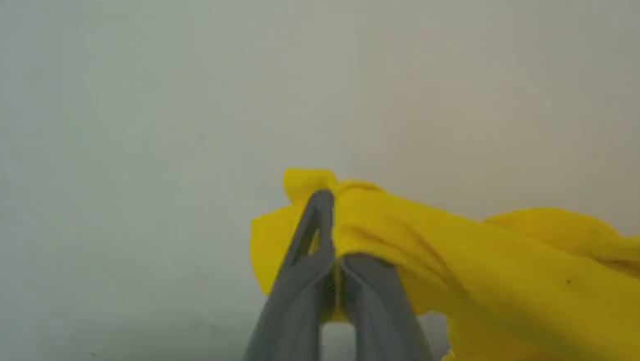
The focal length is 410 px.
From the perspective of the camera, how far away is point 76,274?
0.40m

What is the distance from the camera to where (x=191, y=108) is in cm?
27.1

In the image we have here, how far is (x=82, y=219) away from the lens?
351 millimetres

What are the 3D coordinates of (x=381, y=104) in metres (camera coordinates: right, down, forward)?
(0.039, -0.047, 0.252)

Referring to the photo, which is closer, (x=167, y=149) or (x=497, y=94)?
(x=497, y=94)

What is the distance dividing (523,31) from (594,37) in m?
0.04

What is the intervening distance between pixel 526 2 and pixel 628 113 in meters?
0.10

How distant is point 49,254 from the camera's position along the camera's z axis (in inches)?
15.29

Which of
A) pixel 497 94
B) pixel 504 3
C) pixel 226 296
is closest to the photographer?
pixel 504 3

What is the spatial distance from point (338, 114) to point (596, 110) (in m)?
0.16

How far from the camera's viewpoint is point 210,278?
1.257ft

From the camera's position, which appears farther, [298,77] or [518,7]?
[298,77]

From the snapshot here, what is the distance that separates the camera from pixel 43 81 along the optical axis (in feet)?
0.89

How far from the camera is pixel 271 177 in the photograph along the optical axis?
30.0cm

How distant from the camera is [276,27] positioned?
229 millimetres

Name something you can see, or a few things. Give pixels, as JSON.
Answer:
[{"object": "shirt", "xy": [570, 301]}]

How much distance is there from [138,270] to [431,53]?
12.45 inches

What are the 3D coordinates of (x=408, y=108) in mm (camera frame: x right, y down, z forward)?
(56, -44, 252)
